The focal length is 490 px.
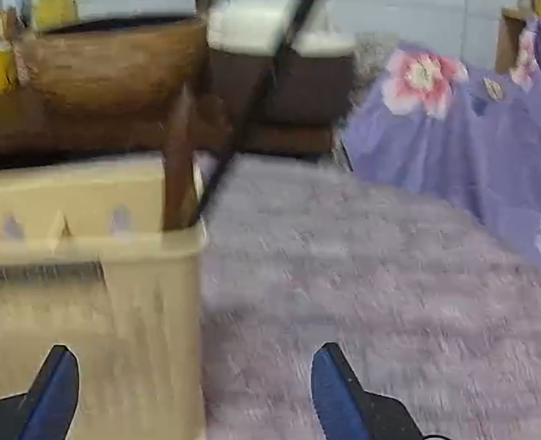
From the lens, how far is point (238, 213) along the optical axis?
515 millimetres

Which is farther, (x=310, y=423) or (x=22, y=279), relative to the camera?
(x=310, y=423)

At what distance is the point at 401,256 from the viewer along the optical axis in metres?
0.45

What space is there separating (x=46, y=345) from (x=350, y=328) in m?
0.24

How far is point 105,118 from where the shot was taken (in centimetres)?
80.4

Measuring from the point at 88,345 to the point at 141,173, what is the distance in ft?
0.29

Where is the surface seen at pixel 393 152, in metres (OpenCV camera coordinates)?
(0.192, -0.103, 0.745)

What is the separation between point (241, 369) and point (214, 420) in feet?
0.15

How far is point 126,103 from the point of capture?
2.655 feet

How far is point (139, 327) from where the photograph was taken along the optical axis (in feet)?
0.66

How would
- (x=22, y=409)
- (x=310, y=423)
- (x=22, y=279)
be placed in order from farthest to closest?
(x=310, y=423)
(x=22, y=279)
(x=22, y=409)

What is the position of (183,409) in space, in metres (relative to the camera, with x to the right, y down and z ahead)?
(-0.043, 0.098, 0.238)

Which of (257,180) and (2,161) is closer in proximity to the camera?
(257,180)

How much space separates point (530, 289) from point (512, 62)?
91.0 centimetres

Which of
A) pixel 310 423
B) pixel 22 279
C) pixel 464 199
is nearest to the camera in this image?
pixel 22 279

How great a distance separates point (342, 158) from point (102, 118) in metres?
0.41

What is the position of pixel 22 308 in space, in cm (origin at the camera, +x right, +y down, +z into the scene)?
(-10.3, 3.8, 18.5)

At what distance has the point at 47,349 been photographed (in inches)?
7.81

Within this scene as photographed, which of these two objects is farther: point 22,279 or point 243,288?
point 243,288

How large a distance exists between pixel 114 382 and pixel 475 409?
236 mm

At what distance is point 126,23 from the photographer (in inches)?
39.89

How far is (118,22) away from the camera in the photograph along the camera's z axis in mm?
1009

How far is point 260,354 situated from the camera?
343mm
